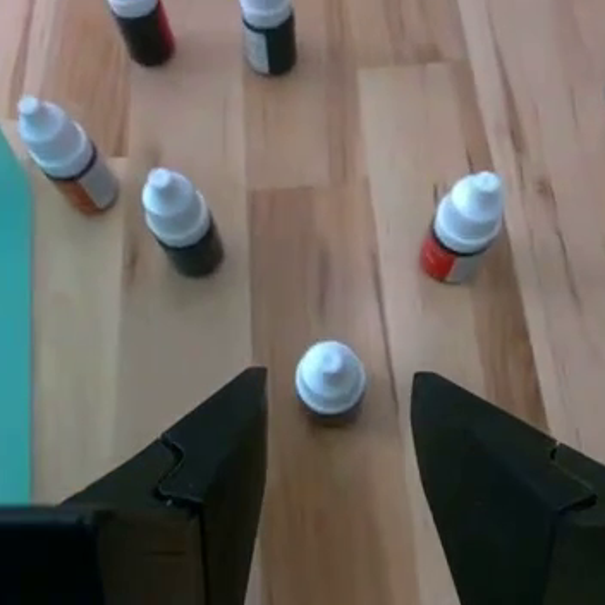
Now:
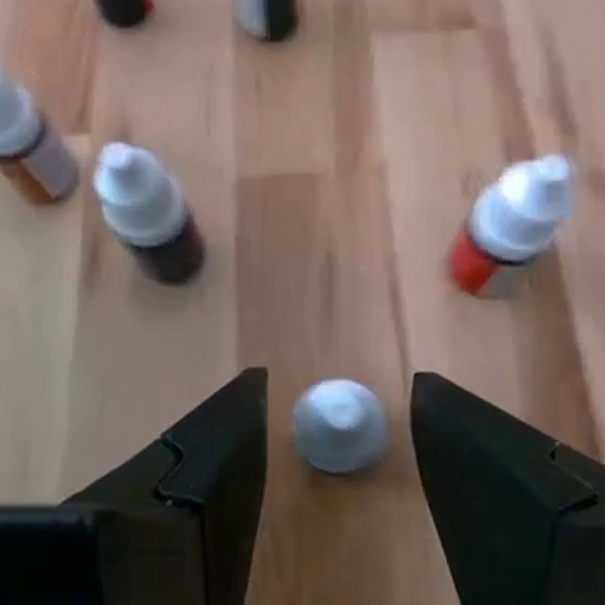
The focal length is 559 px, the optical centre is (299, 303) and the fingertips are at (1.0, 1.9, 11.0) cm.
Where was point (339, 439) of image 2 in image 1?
[330, 389]
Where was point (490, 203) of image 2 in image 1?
[445, 209]
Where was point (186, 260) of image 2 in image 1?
[209, 257]
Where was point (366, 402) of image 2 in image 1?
[351, 361]
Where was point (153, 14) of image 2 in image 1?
[176, 54]
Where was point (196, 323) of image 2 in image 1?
[218, 309]
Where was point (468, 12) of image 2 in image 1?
[438, 50]
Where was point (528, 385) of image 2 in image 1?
[485, 355]
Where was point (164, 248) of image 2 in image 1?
[192, 248]
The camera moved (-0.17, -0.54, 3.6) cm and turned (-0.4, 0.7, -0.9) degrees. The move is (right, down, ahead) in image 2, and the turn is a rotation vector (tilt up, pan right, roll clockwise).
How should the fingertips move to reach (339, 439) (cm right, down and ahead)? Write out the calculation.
In image 1: (330, 389)
Lens distortion: small
Without the rotation = (330, 389) rotated by (0.4, -0.7, 0.9) degrees = (322, 385)
Shift in y = 385 − 439 = -54 px
Pixels from centre = 385 − 303 = 82 px
Depth = (focal length × move down − pixels from centre × move ahead) ÷ shift = (559 × (-0.54) − 82 × 3.6) ÷ (-54) = (-301.86 − 295.2) ÷ (-54) = -597.06 ÷ (-54) = 11.1 cm
Right of the camera = (x − centre x) × depth ÷ focal length = (339 − 299) × 11.1 ÷ 559 = 0.8 cm
Down from the camera = (y − centre y) × depth ÷ focal length = (439 − 303) × 11.1 ÷ 559 = 2.7 cm
Offset = (right, down, depth) − fingertips = (0.8, 2.7, 11.1) − (1.0, 1.9, 11.0) = (-0.2, 0.8, 0.1) cm
Would closing now pinch that exact spot? yes
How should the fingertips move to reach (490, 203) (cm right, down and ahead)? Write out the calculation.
In image 1: (445, 209)
Lens distortion: small
Without the rotation = (445, 209) rotated by (0.4, -0.7, 0.9) degrees = (439, 208)
Shift in x = 439 − 490 = -51 px
Pixels from centre = 439 − 299 = 140 px
Depth = (focal length × move right − pixels from centre × move ahead) ÷ shift = (559 × (-0.17) − 140 × 3.6) ÷ (-51) = (-95.03 − 504) ÷ (-51) = -599.03 ÷ (-51) = 11.7 cm
Right of the camera = (x − centre x) × depth ÷ focal length = (490 − 299) × 11.7 ÷ 559 = 4.0 cm
Down from the camera = (y − centre y) × depth ÷ focal length = (203 − 303) × 11.7 ÷ 559 = -2.1 cm
Offset = (right, down, depth) − fingertips = (4.0, -2.1, 11.7) − (1.0, 1.9, 11.0) = (3.0, -4.0, 0.7) cm
Would closing now pinch that exact spot? no
